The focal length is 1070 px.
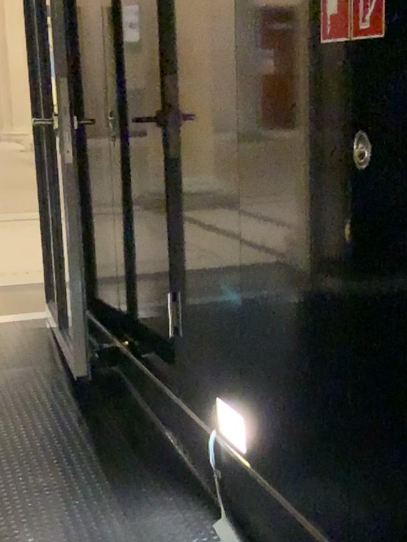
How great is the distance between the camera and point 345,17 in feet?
7.24

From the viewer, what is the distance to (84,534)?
126 inches

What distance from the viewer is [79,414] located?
430 centimetres

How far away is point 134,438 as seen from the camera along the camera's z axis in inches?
157

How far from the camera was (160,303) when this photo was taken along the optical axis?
14.8ft

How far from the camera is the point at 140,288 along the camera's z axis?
462 cm

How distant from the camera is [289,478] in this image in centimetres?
289

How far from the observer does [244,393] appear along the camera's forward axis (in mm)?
3275
